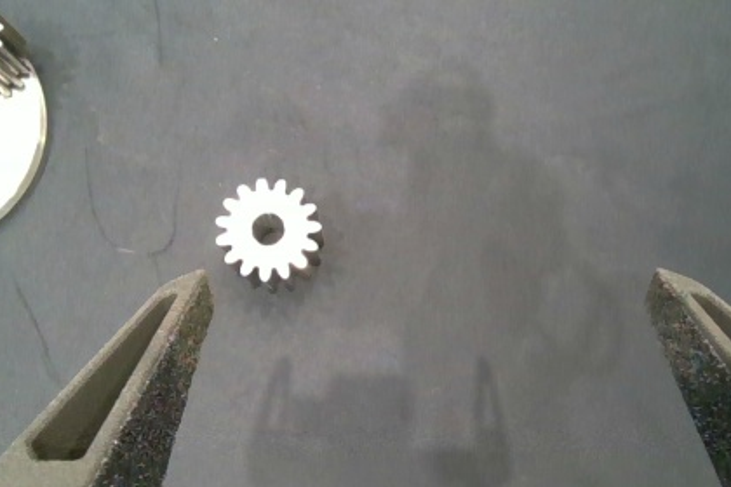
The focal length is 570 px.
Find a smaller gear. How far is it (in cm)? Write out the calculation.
Location: (270, 240)
Edges: (268, 186), (268, 287)
Apparent size = 287 - 186 = 101 px
Physical size: about 4.9 cm
Depth = focal length * physical size / apparent size = 570 * 4.9 / 101 = 27.7 cm
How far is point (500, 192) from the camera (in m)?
0.308
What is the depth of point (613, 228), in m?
0.309
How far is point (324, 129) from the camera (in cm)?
30.7
